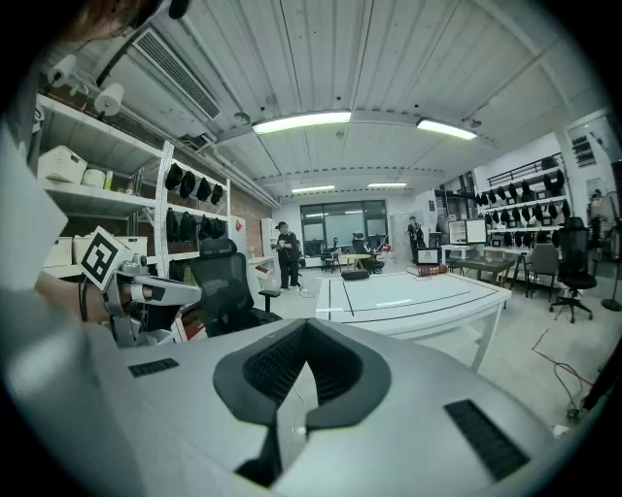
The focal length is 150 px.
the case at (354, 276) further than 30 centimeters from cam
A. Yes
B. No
A
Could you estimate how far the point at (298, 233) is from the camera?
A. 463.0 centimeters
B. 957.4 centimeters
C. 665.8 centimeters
A
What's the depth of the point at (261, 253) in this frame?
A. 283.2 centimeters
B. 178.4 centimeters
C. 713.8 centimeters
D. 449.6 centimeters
D
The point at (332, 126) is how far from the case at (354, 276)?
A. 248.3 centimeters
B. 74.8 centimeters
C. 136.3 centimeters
A
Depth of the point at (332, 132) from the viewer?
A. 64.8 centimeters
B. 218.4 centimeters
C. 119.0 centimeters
B
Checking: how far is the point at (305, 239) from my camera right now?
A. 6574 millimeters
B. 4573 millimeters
B
